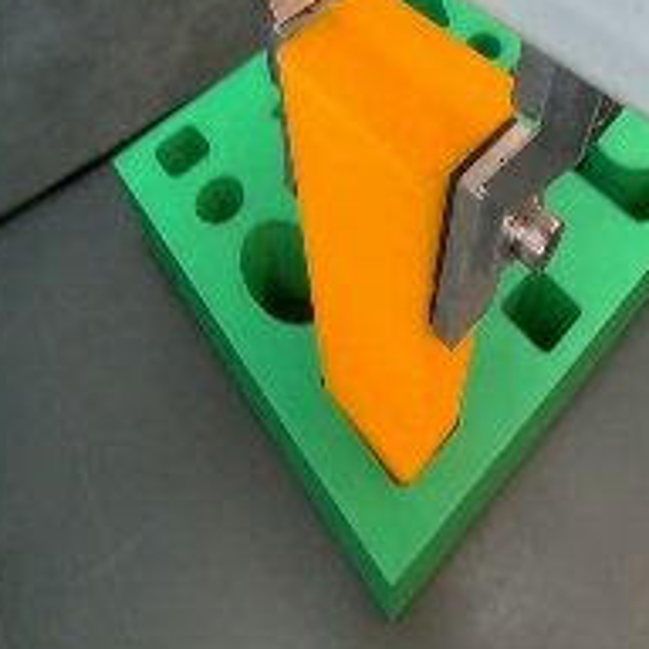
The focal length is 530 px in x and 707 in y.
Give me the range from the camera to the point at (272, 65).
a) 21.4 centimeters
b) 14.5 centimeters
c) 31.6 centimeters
b
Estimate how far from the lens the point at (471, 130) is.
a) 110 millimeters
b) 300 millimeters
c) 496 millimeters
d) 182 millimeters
a
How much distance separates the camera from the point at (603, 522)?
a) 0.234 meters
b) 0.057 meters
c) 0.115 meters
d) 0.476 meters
a
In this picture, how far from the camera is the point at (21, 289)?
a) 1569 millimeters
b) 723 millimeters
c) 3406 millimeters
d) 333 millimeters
d
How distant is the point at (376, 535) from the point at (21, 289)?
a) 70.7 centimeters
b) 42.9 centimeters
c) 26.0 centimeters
c
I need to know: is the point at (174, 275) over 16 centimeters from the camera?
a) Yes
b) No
a
